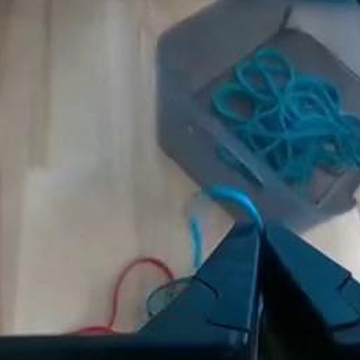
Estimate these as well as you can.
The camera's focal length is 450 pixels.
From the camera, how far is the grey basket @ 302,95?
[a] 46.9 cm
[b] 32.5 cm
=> b
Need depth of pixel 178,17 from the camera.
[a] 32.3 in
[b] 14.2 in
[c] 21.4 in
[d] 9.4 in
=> b
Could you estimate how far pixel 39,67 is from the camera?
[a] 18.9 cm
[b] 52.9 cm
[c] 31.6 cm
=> c
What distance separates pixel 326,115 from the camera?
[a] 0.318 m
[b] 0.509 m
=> a
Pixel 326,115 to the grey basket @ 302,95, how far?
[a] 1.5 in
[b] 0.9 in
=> b
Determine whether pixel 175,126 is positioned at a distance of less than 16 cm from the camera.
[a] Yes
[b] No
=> b
